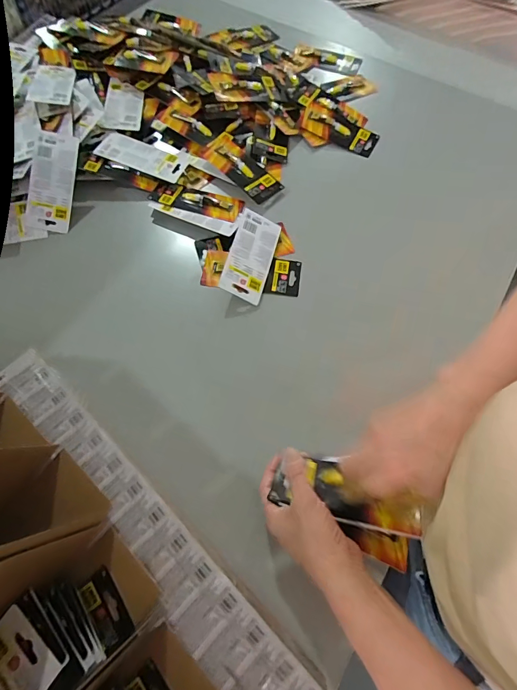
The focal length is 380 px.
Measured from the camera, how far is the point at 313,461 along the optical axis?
45.3 centimetres

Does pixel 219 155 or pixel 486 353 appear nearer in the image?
pixel 486 353

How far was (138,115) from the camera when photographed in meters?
0.703

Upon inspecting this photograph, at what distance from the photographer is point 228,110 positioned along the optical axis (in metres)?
0.715

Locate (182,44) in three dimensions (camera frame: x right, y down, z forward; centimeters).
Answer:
(-15.3, -60.3, 76.0)

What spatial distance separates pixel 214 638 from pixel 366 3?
4.220 feet

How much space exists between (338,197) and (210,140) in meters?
0.261

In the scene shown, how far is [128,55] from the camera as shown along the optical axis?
718 millimetres

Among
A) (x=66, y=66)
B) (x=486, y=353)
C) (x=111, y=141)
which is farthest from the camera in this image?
(x=66, y=66)

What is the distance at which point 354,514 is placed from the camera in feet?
1.283

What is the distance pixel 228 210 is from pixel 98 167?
24.0 centimetres

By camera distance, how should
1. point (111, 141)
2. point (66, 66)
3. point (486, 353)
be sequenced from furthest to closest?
point (66, 66), point (111, 141), point (486, 353)

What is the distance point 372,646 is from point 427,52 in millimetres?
1131

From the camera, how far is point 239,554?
1.490 feet

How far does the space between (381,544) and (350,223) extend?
51.0 cm

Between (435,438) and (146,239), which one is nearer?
(435,438)

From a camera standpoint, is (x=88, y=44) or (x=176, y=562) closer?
(x=176, y=562)

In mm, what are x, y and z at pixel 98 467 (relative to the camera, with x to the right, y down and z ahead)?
(-183, 140, 432)

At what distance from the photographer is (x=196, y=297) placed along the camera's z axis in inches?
25.07

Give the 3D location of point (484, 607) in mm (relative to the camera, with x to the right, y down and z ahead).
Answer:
(155, 179, 259)

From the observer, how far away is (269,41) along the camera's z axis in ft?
2.874

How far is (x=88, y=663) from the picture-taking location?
1.049 ft

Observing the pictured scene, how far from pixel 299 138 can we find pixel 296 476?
629mm
